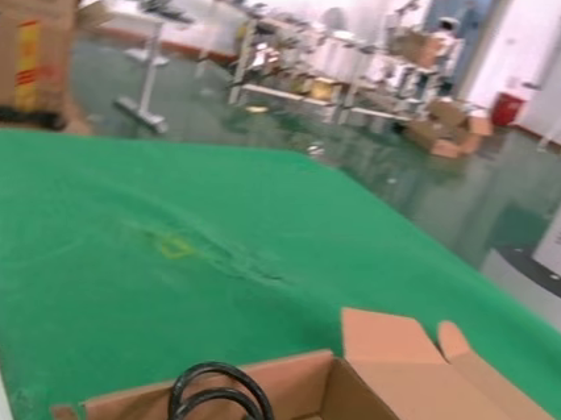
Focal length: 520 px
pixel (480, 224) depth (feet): 11.0
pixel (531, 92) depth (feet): 20.7
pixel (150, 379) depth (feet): 1.2
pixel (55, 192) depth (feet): 1.9
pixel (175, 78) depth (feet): 14.8
